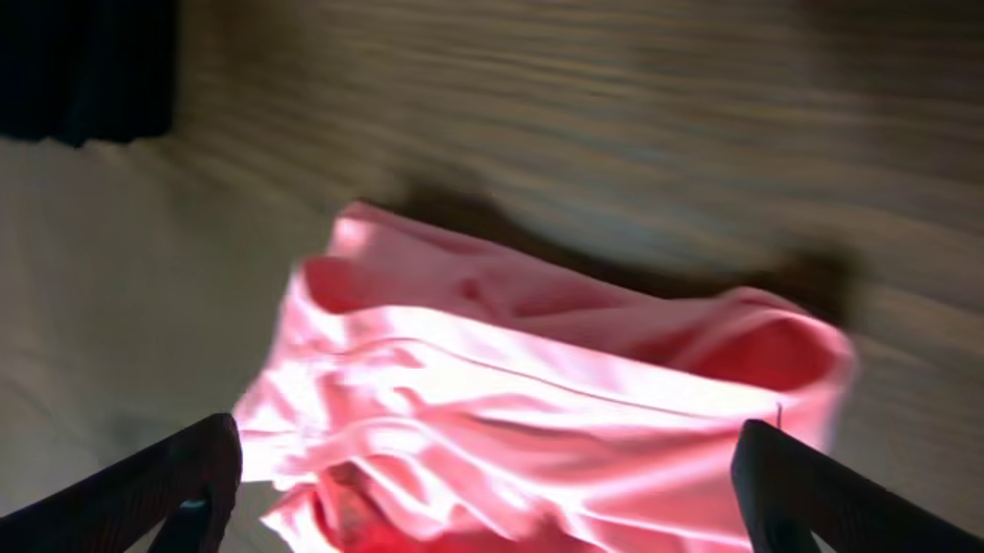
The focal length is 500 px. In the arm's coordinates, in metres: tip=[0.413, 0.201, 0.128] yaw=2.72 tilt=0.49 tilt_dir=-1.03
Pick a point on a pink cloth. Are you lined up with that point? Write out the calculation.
Pink cloth: at (531, 398)
Spot straight below the gripper: (607, 318)
Offset right in the image ≈ -0.022 m
Offset up in the image ≈ -0.026 m
Image right, in the arm's axes = (cos(yaw), sin(yaw)) = (cos(2.72), sin(2.72)) = (-0.912, 0.409)
Image up, in the arm's axes = (-sin(yaw), cos(yaw)) = (-0.409, -0.912)
Move = offset right × image right + offset up × image up = -0.022 × (-0.912, 0.409) + (-0.026) × (-0.409, -0.912) = (0.031, 0.015) m
New position = tip + move = (0.413, 0.201) + (0.031, 0.015) = (0.444, 0.216) m
Distance to move = √(0.031² + 0.015²) = 0.034 m
Lined up (within 0.02 m)? 0.034 ≥ 0.02, so no
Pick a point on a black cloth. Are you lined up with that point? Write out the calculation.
Black cloth: at (86, 48)
Spot straight below the gripper: (607, 318)
Offset right in the image ≈ -0.320 m
Offset up in the image ≈ 0.139 m
Image right, in the arm's axes = (cos(yaw), sin(yaw)) = (cos(2.72), sin(2.72)) = (-0.912, 0.409)
Image up, in the arm's axes = (-sin(yaw), cos(yaw)) = (-0.409, -0.912)
Move = offset right × image right + offset up × image up = -0.320 × (-0.912, 0.409) + 0.139 × (-0.409, -0.912) = (0.235, -0.258) m
New position = tip + move = (0.413, 0.201) + (0.235, -0.258) = (0.648, -0.057) m
Distance to move = √(0.235² + (-0.258)²) = 0.349 m
Lined up (within 0.02 m)? 0.349 ≥ 0.02, so no
